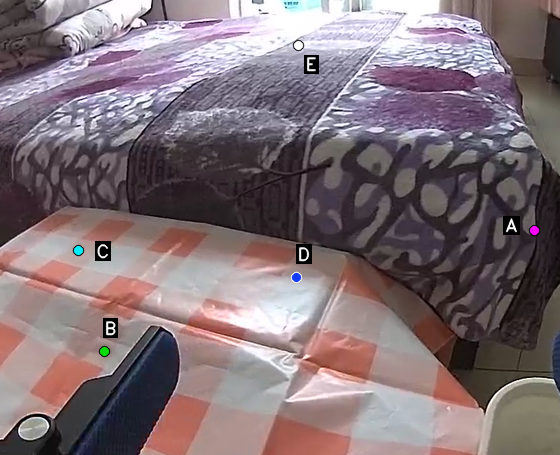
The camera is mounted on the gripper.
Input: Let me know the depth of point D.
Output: 18.5 inches
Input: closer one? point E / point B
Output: Point B
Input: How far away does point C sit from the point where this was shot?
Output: 21.3 inches
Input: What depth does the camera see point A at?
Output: 18.4 inches
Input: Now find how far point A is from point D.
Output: 10.8 inches
